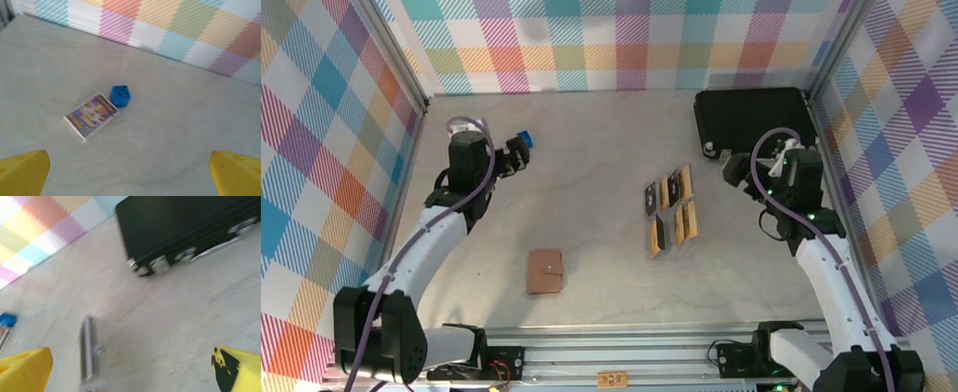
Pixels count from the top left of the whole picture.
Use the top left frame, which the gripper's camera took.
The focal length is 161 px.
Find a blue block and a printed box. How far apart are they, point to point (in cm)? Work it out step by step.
Blue block: at (120, 95), depth ~ 31.6 cm
Printed box: at (91, 115), depth ~ 30.0 cm
Gap in the image plane ~ 6.5 cm
Depth gap = 31.6 - 30.0 = 1.6 cm
Distance = sqrt(gap in the image plane**2 + depth gap**2) = sqrt(6.5**2 + 1.6**2) = 6.7 cm
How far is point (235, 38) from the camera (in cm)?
41.2
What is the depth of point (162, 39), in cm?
44.1
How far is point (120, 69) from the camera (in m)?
0.408
